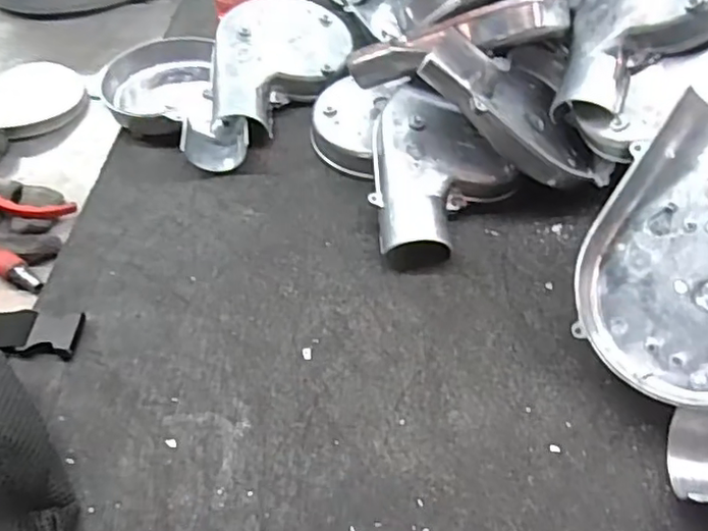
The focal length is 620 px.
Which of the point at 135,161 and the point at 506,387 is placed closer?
the point at 506,387

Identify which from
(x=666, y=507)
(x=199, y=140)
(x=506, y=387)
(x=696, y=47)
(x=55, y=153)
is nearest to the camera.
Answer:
(x=666, y=507)

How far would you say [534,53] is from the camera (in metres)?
0.613

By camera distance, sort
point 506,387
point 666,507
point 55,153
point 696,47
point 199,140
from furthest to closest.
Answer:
point 55,153, point 199,140, point 696,47, point 506,387, point 666,507

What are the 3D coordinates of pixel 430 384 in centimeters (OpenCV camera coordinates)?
(5.7, 8.8, 44.4)

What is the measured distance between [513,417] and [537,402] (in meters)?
0.021

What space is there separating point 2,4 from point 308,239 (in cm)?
58.6

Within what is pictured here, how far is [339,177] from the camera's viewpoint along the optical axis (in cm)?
59.4

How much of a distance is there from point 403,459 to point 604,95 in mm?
351

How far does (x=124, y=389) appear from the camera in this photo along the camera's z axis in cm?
46.4

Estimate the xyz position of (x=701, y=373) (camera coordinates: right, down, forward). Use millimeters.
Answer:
(231, 72, 393)

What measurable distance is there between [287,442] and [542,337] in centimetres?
20.4

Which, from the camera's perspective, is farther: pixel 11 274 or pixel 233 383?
pixel 11 274

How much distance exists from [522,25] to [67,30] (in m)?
0.614

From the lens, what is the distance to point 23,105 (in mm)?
699

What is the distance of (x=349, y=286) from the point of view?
1.674 ft

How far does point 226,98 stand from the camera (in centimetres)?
63.1

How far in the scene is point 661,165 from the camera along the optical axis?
0.430m

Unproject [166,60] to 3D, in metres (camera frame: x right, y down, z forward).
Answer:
(-0.208, -0.228, 0.717)

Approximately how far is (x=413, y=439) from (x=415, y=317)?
10.4cm

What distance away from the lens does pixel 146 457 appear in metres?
0.427

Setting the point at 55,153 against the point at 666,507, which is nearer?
the point at 666,507

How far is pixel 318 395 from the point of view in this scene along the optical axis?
0.446m
